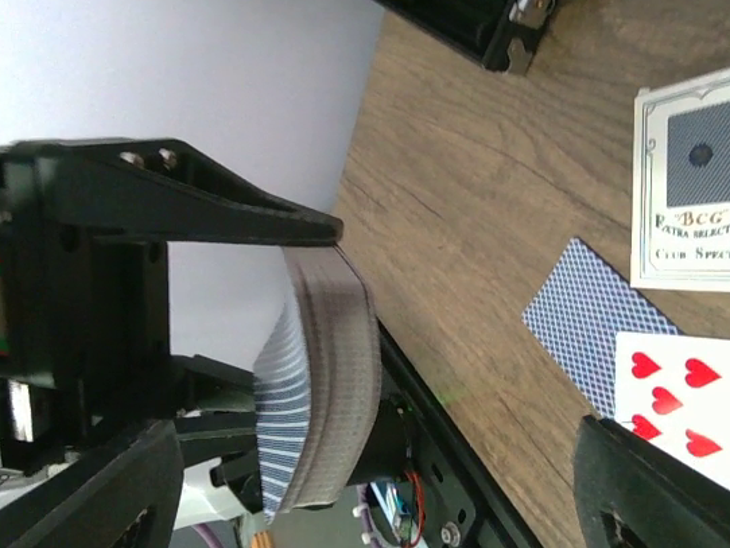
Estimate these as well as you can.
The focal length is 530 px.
Q1. depth of the spot at pixel <282, 442>
A rough figure will do.
A1. It's 13 centimetres away.

Q2. depth of the spot at pixel <344, 509>
A rough figure will do.
A2. It's 53 centimetres away.

Q3. depth of the spot at pixel <143, 112>
A rough figure will do.
A3. It's 52 centimetres away.

Q4. depth of the spot at pixel <494, 171>
A rough figure will do.
A4. It's 35 centimetres away.

